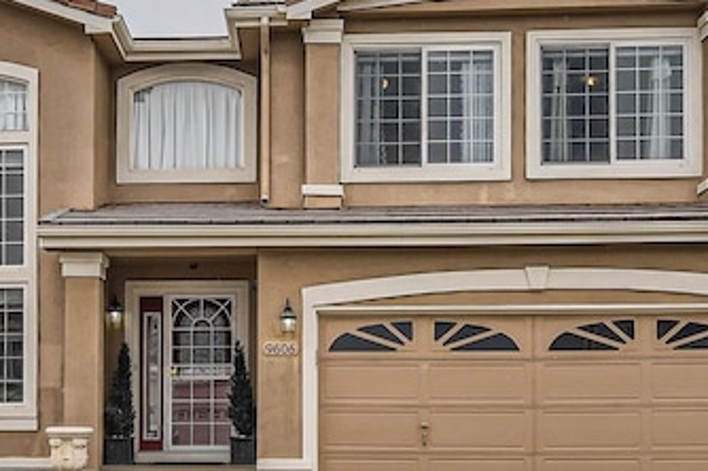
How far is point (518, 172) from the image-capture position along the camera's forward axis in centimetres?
1343

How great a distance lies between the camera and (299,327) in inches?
493

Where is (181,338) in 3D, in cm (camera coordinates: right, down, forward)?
(-226, 134, 1428)

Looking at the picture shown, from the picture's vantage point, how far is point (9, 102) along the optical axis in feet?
44.1

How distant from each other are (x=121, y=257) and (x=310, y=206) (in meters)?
2.38

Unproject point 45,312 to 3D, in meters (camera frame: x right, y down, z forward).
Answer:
(-3.74, 0.94, 13.13)

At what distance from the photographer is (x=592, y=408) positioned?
1269 centimetres

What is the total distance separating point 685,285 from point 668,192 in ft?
4.34

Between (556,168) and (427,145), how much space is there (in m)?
1.56

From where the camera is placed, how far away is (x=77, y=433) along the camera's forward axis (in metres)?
11.8

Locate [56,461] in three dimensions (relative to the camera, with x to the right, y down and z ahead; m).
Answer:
(-3.23, 2.45, 11.74)

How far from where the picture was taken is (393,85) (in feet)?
44.3

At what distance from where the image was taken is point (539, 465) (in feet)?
41.4

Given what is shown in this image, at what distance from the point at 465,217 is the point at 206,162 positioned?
3.94 meters

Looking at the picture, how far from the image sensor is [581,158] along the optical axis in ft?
44.3

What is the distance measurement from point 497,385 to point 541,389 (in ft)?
1.62

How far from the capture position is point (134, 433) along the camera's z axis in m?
13.7

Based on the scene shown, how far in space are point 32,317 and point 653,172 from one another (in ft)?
25.1
